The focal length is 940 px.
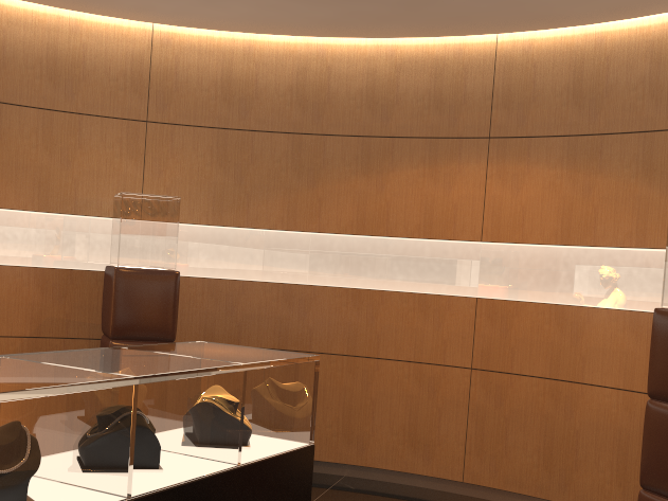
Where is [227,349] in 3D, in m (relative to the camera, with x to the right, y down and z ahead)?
(-0.45, 0.41, 3.88)

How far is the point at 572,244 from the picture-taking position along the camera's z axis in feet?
21.4

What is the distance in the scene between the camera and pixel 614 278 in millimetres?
6333

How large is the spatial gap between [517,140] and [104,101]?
9.89 feet

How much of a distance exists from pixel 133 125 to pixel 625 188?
350 centimetres

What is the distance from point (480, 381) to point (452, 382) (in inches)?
8.1

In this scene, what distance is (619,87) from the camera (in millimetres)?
6401

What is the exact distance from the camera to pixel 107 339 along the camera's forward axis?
6277mm

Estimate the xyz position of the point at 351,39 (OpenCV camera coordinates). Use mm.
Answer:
(129, -1589, 7224)

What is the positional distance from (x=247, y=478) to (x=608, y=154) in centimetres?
397

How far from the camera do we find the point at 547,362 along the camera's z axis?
658 cm

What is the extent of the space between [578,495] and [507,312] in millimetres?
1321

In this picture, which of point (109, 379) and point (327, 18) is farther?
point (327, 18)

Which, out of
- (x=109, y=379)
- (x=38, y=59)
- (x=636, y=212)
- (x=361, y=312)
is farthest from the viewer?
(x=361, y=312)

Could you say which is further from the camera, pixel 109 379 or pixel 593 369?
pixel 593 369

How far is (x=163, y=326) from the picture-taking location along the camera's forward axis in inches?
246

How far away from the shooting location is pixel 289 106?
7.24 metres

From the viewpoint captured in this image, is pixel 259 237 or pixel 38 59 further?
pixel 259 237

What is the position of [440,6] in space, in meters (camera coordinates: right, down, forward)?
(0.68, -1.56, 6.20)

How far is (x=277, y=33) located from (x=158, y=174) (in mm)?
1382

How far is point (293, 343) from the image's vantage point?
23.6ft

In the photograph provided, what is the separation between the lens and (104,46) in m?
6.93

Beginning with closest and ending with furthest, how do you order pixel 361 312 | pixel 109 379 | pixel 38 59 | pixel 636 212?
pixel 109 379 → pixel 636 212 → pixel 38 59 → pixel 361 312
